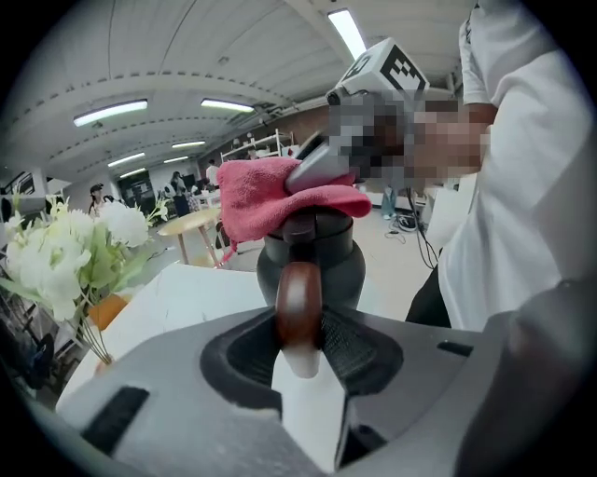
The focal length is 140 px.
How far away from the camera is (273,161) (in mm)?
124

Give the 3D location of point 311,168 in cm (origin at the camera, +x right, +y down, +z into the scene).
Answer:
(1.1, -6.0, 11.5)

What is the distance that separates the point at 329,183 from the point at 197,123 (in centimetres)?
524.0

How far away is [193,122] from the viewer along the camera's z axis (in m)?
2.77

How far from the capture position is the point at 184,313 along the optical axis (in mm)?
257

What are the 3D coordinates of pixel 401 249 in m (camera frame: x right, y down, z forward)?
(1.444, 0.170, 1.716)

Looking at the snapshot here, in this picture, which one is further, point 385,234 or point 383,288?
point 385,234

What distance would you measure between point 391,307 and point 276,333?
54.21 inches

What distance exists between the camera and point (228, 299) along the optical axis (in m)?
0.30

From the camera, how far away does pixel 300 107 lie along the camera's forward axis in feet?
9.22

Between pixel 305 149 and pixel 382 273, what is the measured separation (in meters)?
1.63

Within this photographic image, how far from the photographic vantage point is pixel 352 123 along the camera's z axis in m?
0.10

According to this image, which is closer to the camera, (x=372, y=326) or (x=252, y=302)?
(x=372, y=326)

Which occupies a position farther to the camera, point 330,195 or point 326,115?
point 326,115

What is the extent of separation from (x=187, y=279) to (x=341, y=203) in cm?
48.3

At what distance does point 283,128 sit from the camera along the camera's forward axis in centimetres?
348.6

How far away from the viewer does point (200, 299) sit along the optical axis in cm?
29.8

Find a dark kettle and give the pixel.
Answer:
(312, 266)
